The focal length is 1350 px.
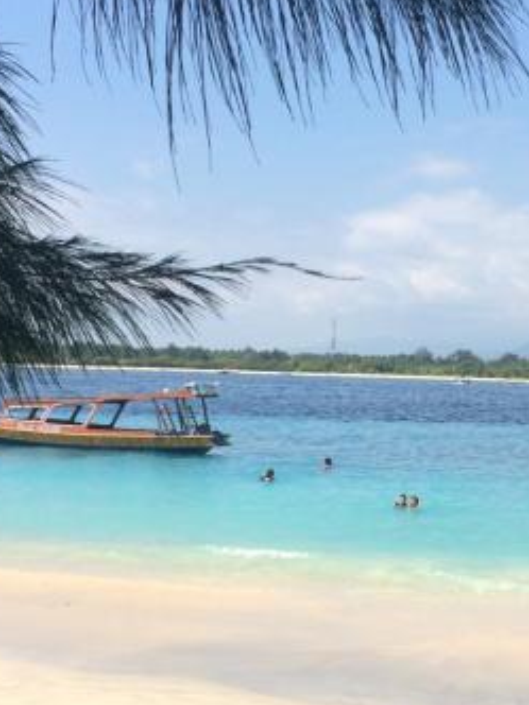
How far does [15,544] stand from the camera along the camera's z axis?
26799 mm

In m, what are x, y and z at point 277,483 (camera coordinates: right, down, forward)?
(0.40, 3.92, 40.47)

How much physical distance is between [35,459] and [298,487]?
35.4 ft

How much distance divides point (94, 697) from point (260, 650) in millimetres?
4284

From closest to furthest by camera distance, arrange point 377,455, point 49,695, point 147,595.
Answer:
point 49,695 < point 147,595 < point 377,455

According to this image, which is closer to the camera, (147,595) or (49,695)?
(49,695)

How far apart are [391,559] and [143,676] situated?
43.1 ft

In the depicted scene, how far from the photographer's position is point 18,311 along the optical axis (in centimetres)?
236

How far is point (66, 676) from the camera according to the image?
12.1 m

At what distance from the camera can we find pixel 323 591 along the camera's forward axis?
66.9 feet

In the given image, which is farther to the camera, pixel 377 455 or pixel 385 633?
pixel 377 455

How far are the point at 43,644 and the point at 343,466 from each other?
3387 cm

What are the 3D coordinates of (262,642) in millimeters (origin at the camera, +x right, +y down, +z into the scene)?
(-17, 3251, 15142)

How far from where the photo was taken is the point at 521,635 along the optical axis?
16.4 meters

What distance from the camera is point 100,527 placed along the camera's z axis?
2978 cm

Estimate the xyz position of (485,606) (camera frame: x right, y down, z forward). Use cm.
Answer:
(323, 372, 1950)

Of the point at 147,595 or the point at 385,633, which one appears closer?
the point at 385,633

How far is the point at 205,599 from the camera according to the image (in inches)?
742

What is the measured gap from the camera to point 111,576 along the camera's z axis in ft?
72.6

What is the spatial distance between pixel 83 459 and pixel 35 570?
2309 cm

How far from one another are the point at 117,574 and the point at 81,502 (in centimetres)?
1244

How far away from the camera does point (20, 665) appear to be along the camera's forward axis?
12.6 meters

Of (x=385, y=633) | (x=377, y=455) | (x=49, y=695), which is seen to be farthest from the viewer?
(x=377, y=455)
